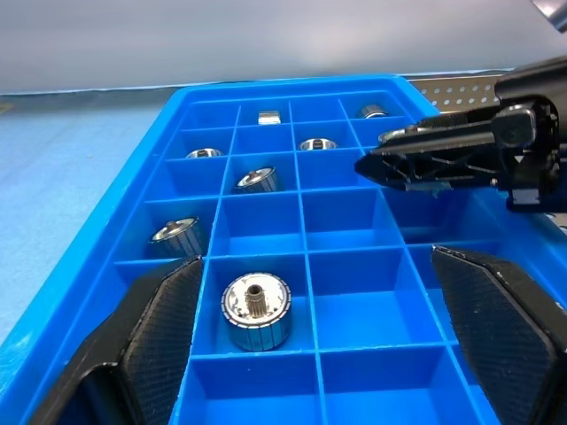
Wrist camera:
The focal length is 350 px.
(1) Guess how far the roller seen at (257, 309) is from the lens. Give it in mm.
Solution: Approximately 170 mm.
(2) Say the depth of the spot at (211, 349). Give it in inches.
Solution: Roughly 6.8 in from the viewpoint.
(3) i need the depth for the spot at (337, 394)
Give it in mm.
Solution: Approximately 159 mm.
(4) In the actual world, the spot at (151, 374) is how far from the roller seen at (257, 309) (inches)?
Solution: Around 4.1 in, point to point.
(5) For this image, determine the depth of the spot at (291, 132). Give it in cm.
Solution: 28.9 cm from the camera.
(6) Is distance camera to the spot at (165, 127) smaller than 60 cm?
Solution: yep
